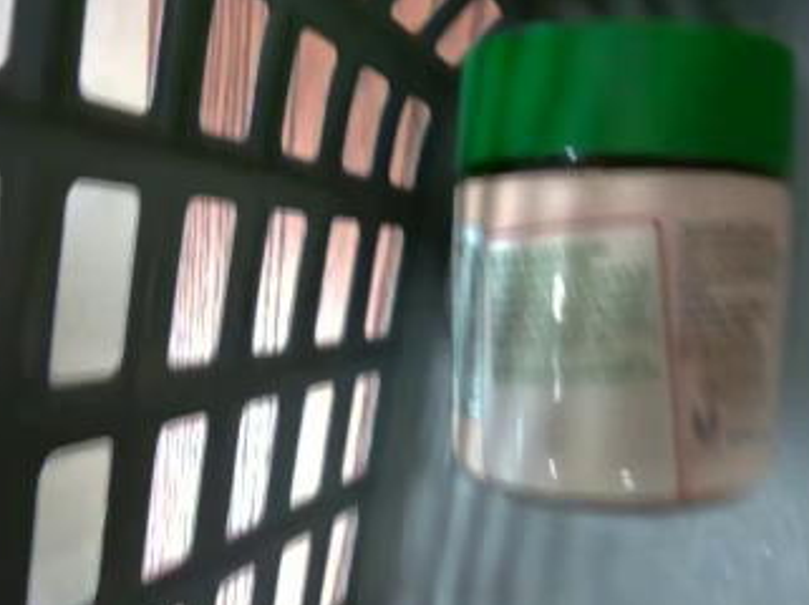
Prompt: More than 30 mm wide: is that true of the jar? (yes/no)
Response: Yes

